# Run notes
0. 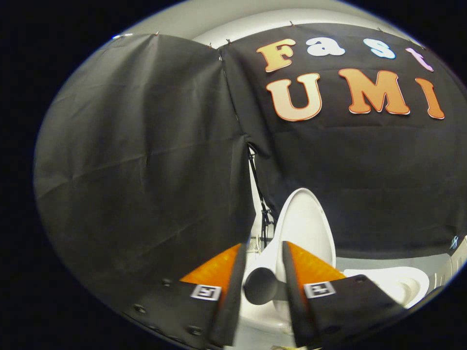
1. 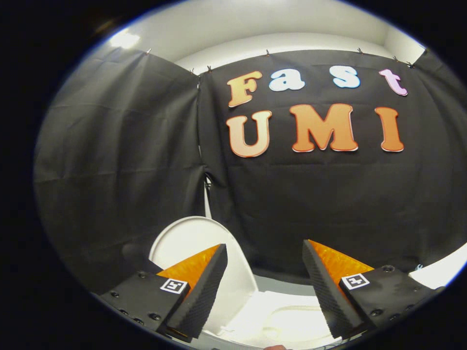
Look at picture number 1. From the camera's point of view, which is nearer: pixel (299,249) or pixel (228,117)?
Pixel (299,249).

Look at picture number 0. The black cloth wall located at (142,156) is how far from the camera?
I'd say 56.8 cm.

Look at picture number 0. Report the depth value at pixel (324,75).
Roughly 64.8 cm from the viewpoint.

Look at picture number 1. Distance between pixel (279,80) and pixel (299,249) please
Close to 139.7 cm.

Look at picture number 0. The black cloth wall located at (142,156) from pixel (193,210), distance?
It comes to 38.0 cm.

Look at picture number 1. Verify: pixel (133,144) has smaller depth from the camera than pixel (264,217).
yes

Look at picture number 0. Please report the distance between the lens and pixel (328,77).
Its depth is about 63.5 cm.

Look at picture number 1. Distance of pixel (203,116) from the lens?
It's roughly 125.9 cm from the lens.

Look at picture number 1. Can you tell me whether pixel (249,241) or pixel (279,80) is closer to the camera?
It looks like pixel (279,80) is nearer.

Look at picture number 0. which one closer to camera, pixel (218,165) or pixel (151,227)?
It's pixel (151,227).

